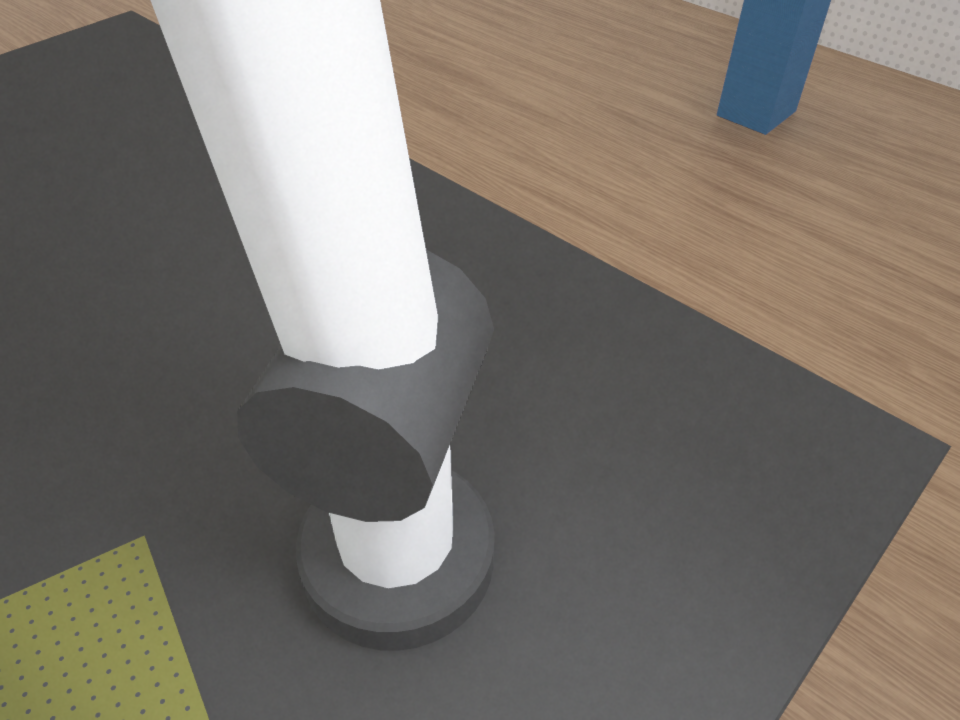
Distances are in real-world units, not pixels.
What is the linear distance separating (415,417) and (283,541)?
25.8 centimetres

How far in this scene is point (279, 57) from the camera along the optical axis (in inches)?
10.46

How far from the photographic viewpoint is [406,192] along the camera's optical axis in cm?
33.6

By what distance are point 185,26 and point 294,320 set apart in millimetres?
130

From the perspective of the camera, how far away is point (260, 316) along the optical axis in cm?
74.4

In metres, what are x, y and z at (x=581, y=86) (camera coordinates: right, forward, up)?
(0.354, 2.766, 0.955)

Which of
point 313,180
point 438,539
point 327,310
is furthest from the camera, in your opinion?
point 438,539

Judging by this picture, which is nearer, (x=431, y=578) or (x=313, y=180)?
(x=313, y=180)

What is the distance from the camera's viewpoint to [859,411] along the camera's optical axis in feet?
2.184

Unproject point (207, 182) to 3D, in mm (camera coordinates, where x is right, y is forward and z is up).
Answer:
(-309, 897, 201)

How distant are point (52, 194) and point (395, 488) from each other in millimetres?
696

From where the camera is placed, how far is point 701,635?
20.85 inches

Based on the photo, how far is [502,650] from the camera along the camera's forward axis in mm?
522

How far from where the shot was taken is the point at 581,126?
2.579 metres

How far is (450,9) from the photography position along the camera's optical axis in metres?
3.211

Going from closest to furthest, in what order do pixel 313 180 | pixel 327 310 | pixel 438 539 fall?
pixel 313 180
pixel 327 310
pixel 438 539

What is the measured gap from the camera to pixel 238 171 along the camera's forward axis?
0.300 meters

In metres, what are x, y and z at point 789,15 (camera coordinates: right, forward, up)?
(0.894, 2.288, 0.995)

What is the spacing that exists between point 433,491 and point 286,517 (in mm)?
181

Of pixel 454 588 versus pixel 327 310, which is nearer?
pixel 327 310

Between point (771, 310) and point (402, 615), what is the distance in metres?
1.683

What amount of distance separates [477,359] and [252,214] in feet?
0.522

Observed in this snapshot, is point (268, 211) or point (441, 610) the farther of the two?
point (441, 610)
